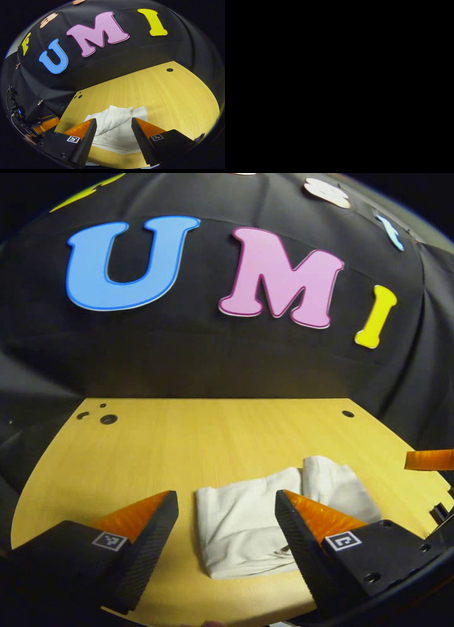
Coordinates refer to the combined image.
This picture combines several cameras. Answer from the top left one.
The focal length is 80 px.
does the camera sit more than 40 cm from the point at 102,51 Yep
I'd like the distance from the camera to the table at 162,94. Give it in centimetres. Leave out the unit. 35.2
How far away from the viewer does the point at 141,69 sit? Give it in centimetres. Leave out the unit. 66.4
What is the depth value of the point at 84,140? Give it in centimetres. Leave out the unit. 6.7
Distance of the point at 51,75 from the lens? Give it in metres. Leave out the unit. 0.625
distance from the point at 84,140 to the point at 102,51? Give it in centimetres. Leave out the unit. 58.6
